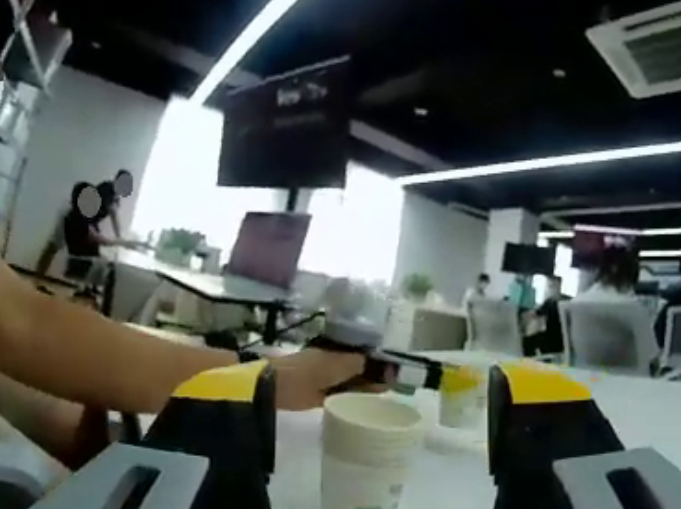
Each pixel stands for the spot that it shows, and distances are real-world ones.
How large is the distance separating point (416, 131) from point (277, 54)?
1948 millimetres

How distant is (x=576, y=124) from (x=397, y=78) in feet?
6.120

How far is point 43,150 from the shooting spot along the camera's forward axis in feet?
12.117

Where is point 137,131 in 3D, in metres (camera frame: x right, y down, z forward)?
(-2.685, -1.481, 4.428)

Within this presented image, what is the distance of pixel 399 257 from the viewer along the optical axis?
240.28 inches

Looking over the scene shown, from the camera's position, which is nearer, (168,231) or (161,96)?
(168,231)

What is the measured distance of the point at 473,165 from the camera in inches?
193.43

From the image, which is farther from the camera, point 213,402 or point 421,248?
point 421,248

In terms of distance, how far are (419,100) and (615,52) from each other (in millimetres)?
2168

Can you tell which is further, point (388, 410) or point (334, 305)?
point (334, 305)

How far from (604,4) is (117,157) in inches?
206.96

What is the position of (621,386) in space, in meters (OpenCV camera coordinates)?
(0.713, 0.384, 0.794)

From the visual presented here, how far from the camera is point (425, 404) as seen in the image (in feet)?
2.188

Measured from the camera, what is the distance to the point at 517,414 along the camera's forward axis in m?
0.084

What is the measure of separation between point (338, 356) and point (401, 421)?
16.1 centimetres

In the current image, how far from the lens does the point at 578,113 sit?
301.8 cm

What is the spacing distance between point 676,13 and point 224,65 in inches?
146.44

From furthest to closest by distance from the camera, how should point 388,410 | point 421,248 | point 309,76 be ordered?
point 421,248
point 309,76
point 388,410

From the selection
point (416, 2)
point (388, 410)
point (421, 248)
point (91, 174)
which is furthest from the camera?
point (421, 248)

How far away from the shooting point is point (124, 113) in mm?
4305

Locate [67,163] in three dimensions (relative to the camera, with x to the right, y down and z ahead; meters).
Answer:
(-3.428, -0.959, 3.901)

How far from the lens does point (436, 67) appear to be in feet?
9.982

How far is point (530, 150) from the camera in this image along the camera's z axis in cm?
409.5
